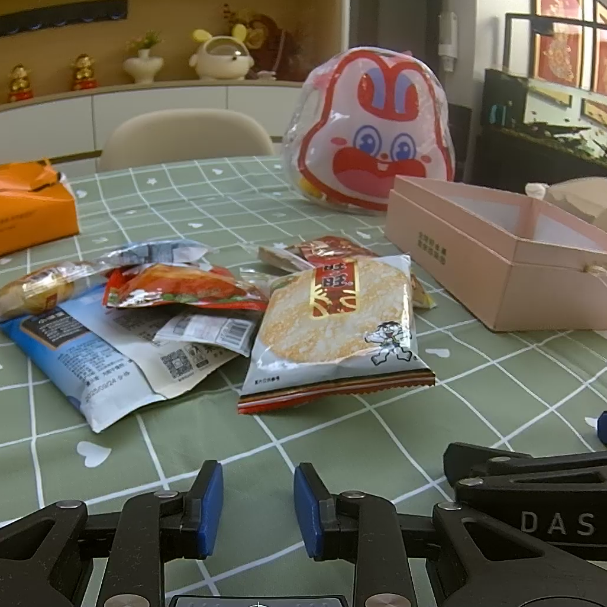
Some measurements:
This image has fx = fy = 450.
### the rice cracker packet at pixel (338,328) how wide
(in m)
The rice cracker packet at pixel (338,328): about 0.08 meters.

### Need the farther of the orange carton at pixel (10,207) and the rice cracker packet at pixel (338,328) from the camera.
The orange carton is further.

